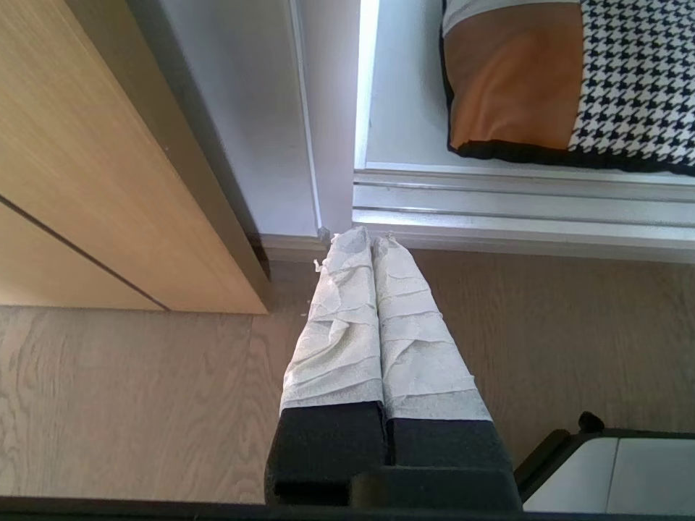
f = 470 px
please estimate depth for the surface at 135,39
Give it in centimetres. No need to be exact. Just the number.
Answer:
24
Where in the image do you see a wooden floor, and how far from the camera (in centimetres)?
Answer:
40,405, 65 centimetres
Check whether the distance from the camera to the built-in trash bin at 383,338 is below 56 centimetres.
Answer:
built-in trash bin not found
How far away does the surface at 249,420 sit from the point where this was shot? Give it in centimetres. No need to be exact. Just the number.
Answer:
66
